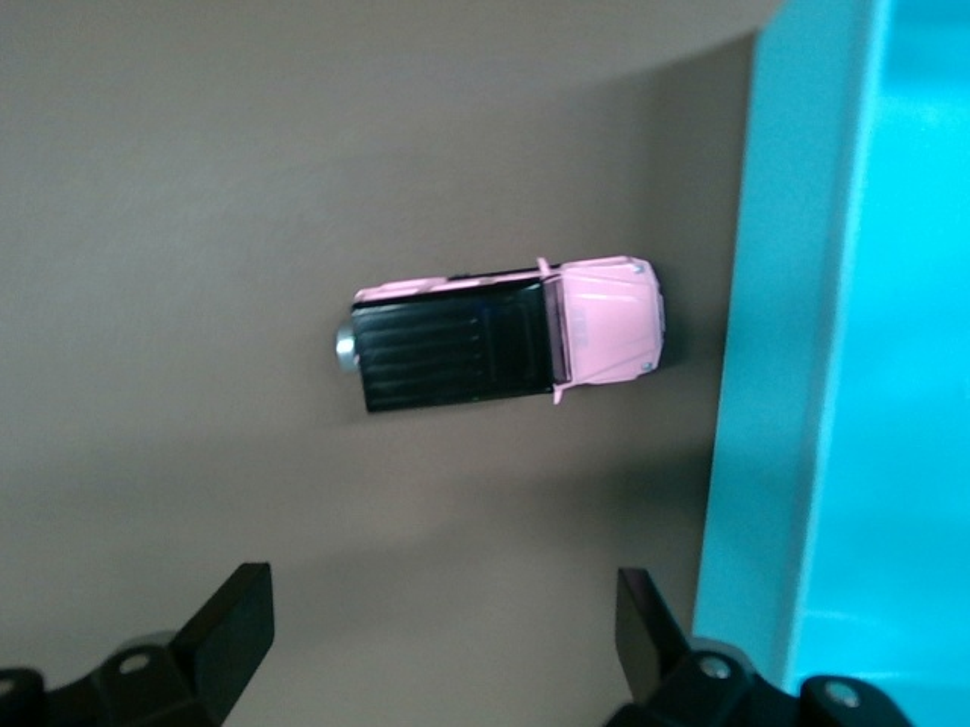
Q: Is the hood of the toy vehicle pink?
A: Yes, it's light pink.
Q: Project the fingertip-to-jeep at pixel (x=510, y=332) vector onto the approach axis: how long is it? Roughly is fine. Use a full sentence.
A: Moving straight along its axis, the tool tip reaches the level of the jeep at pixel (x=510, y=332) after 65 millimetres.
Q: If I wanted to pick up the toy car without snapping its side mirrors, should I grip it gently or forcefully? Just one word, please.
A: Gently
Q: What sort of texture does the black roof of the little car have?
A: It has raised ridges running lengthwise along the roof.
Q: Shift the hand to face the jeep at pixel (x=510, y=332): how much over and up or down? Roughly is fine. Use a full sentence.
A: For a straight-on approach to the jeep at pixel (x=510, y=332), shift the end effector 19 millimetres to the right and 65 millimetres up.
